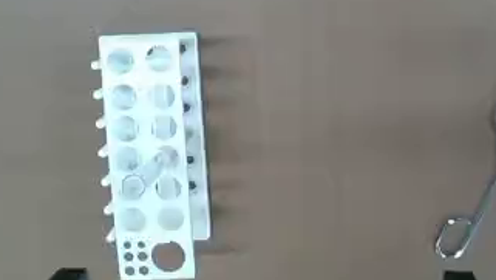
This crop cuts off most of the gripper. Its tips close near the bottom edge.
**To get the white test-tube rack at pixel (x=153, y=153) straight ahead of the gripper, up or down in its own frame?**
down

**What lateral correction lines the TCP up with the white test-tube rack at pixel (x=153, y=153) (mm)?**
left: 131 mm

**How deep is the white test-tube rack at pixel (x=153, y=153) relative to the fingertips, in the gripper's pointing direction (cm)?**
about 37.2 cm

